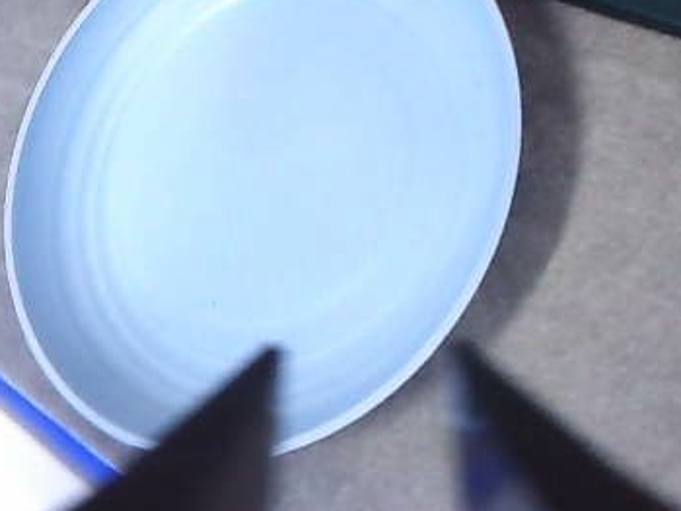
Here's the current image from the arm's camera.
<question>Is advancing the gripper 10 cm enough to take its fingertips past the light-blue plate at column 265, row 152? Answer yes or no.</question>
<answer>no</answer>
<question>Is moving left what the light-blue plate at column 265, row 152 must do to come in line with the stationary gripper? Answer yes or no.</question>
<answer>no</answer>
